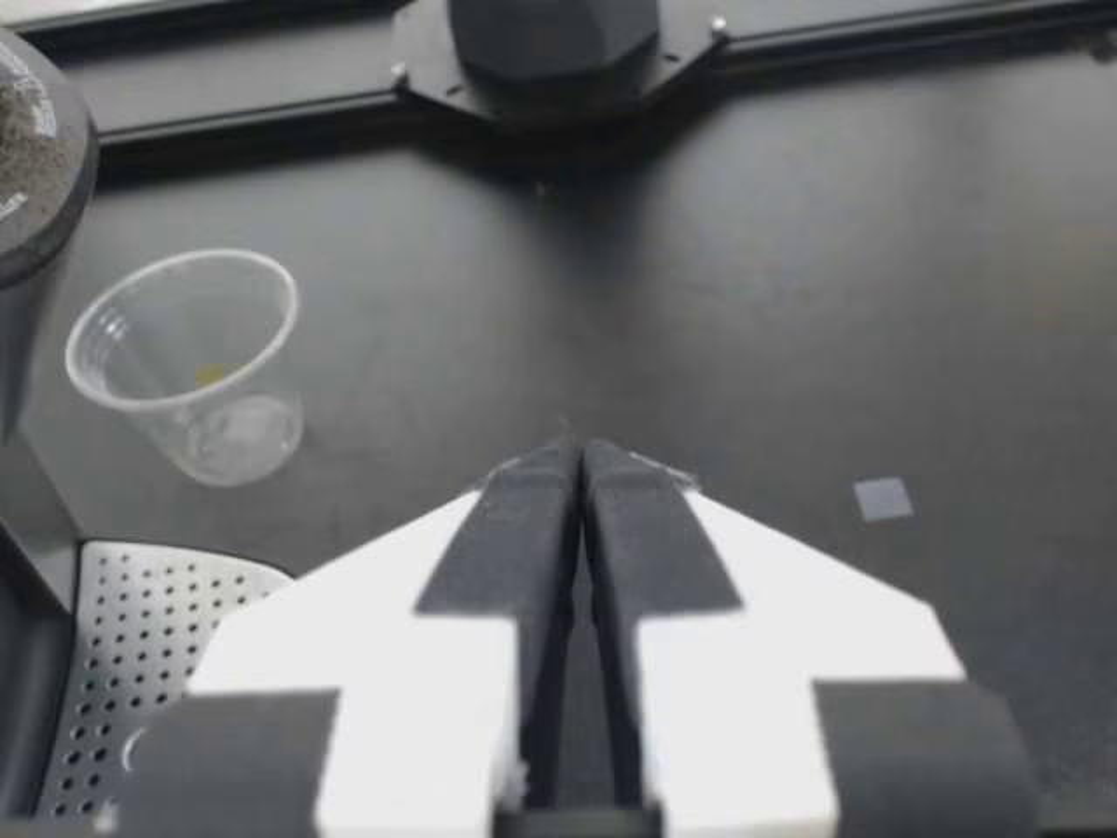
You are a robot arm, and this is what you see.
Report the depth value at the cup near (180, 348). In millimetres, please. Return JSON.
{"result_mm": 483}
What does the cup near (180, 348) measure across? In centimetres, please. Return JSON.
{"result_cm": 8.2}
